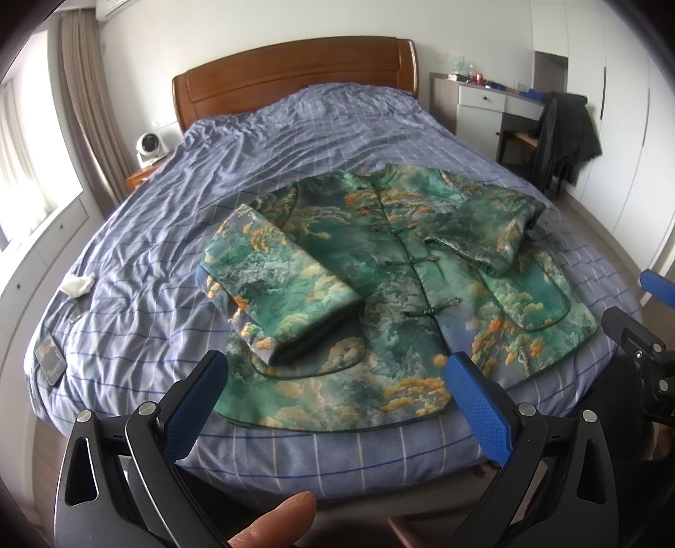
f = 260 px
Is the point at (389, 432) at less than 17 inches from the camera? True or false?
True.
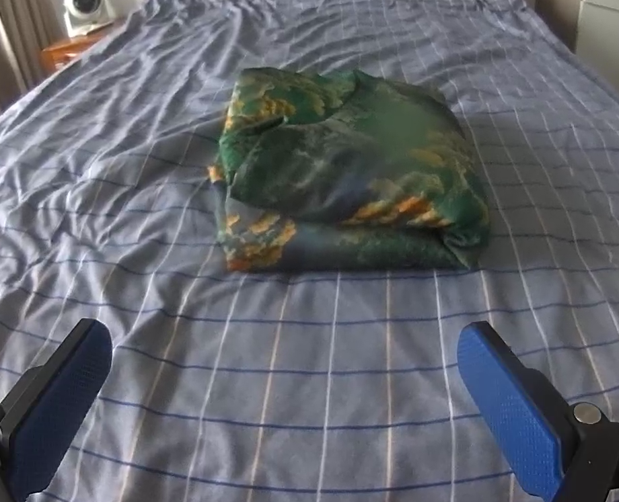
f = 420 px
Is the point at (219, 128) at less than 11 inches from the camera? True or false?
False.
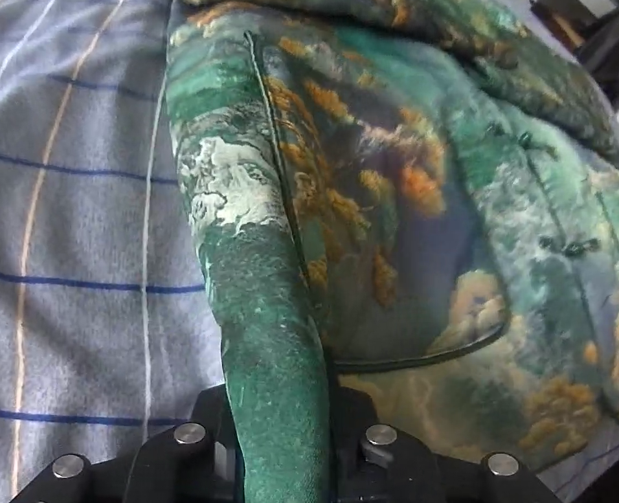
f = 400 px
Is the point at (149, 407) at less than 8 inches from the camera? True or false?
True.
